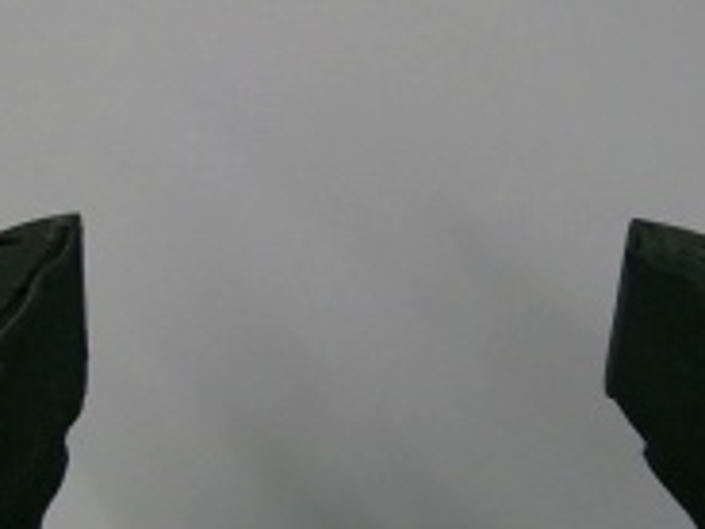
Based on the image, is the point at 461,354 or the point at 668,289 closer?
the point at 668,289

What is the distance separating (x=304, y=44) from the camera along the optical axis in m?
0.235

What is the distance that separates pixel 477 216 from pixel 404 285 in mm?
26

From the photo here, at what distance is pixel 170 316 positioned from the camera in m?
0.190

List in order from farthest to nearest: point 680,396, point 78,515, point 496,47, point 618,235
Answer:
point 496,47 > point 618,235 > point 78,515 > point 680,396

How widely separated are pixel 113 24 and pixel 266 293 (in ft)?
0.347

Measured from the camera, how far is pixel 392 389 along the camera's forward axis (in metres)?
0.181

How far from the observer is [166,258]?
0.650ft

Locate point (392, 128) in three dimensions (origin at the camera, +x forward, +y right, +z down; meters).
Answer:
(0.219, 0.010, -0.036)

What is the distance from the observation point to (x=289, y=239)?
0.201 m

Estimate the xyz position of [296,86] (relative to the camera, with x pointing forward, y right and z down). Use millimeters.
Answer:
(227, -16, -49)

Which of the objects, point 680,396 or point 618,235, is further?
point 618,235

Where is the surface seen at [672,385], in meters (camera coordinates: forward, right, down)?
(0.092, 0.033, 0.012)

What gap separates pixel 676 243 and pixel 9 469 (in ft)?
0.241

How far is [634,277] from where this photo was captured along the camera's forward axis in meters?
0.098

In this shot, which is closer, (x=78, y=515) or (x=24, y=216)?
(x=78, y=515)

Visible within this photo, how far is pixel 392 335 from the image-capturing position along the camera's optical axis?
0.188 m

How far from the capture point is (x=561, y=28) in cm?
23.7

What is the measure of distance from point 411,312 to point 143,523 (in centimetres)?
7.3

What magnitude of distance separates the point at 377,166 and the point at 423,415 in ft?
0.217

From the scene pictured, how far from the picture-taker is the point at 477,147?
0.215 meters

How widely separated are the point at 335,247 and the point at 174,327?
0.042m

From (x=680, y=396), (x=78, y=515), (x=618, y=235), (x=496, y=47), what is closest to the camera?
(x=680, y=396)
